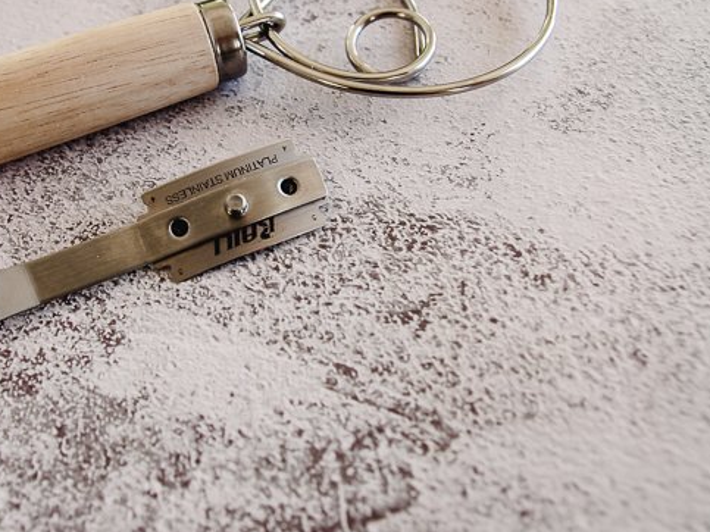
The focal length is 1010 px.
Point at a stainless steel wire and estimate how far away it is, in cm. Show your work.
Location: (425, 36)
Opposite edges: (246, 12), (554, 12)
Size in pixels = 554 − 246 = 308 px
Physical size ≈ 8.0 cm
Distance = focal length × physical size / size in pixels = 1010 × 8.0 / 308 = 26.2 cm
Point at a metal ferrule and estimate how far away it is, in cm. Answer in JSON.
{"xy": [225, 38], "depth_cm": 25.2}
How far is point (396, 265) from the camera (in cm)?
23.2
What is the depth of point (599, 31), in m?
0.268
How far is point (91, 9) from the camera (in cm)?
29.0
